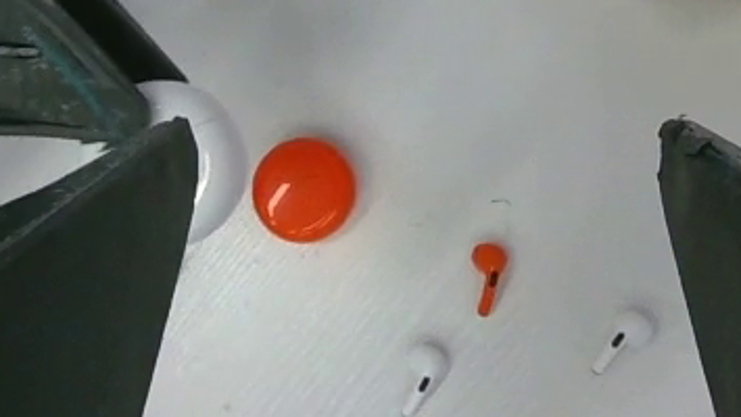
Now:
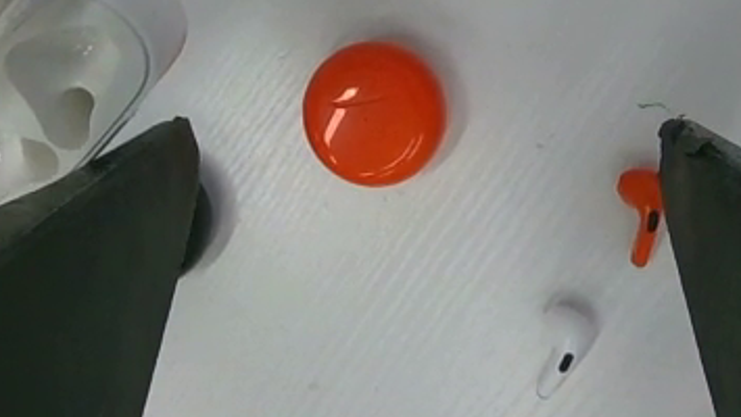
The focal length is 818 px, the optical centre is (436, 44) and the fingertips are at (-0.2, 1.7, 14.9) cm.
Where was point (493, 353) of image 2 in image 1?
[370, 381]
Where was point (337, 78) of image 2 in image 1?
[282, 160]
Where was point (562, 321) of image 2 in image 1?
[425, 357]
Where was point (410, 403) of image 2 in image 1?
out of view
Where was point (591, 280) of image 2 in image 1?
[448, 326]
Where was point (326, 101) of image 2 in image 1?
[273, 175]
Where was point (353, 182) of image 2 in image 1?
[283, 238]
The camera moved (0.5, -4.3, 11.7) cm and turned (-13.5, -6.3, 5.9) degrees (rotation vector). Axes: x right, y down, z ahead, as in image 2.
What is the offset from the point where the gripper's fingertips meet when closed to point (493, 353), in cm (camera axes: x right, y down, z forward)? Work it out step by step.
Match in image 1: (370, 381)
Lens distortion: small
Without the rotation = (370, 381) rotated by (13.5, 6.3, -5.9) degrees = (485, 172)
Disparity in y = 172 - 353 = -181 px
Pixels from centre = 172 - 44 = 128 px
Depth = (focal length * move down - pixels from centre * move ahead) / disparity = (818 * (-4.3) - 128 * 11.7) / (-181) = (-3517.4 - 1497.6) / (-181) = -5015 / (-181) = 27.7 cm
Right of the camera = (x - centre x) * depth / focal length = (493 - 436) * 27.7 / 818 = 1.9 cm
Down from the camera = (y - centre y) * depth / focal length = (353 - 44) * 27.7 / 818 = 10.5 cm
Offset = (right, down, depth) - fingertips = (1.9, 10.5, 27.7) - (-0.2, 1.7, 14.9) = (2.1, 8.8, 12.8) cm
Between the fingers? no
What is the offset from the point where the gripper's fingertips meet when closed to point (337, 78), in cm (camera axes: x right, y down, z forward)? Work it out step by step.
Match in image 1: (282, 160)
Lens distortion: small
Without the rotation = (282, 160) rotated by (13.5, 6.3, -5.9) degrees = (377, -24)
Disparity in y = -24 - 78 = -102 px
Pixels from centre = -24 - 44 = -68 px
Depth = (focal length * move down - pixels from centre * move ahead) / disparity = (818 * (-4.3) - (-68) * 11.7) / (-102) = (-3517.4 - (-795.6)) / (-102) = -2721.8 / (-102) = 26.7 cm
Right of the camera = (x - centre x) * depth / focal length = (337 - 436) * 26.7 / 818 = -3.2 cm
Down from the camera = (y - centre y) * depth / focal length = (78 - 44) * 26.7 / 818 = 1.1 cm
Offset = (right, down, depth) - fingertips = (-3.2, 1.1, 26.7) - (-0.2, 1.7, 14.9) = (-3.0, -0.6, 11.8) cm
Between the fingers? no
